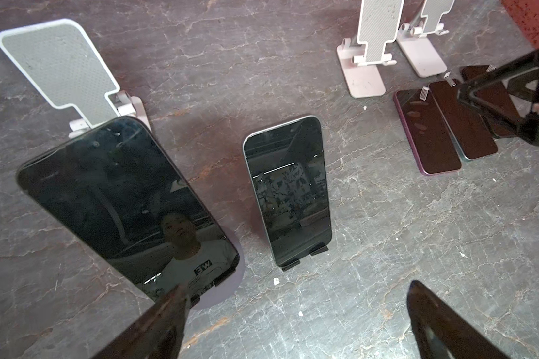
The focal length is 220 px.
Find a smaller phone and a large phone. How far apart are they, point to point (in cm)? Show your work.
Smaller phone: pixel (288, 191), depth ≈ 20.3 cm
Large phone: pixel (122, 205), depth ≈ 14.9 cm
Gap across the image ≈ 11.0 cm
Depth gap = 20.3 - 14.9 = 5.4 cm
Distance = √(gap across the image² + depth gap²) = √(11.0² + 5.4²) = 12.3 cm
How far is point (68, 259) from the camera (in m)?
0.24
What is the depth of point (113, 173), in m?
0.14
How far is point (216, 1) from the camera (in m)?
0.42
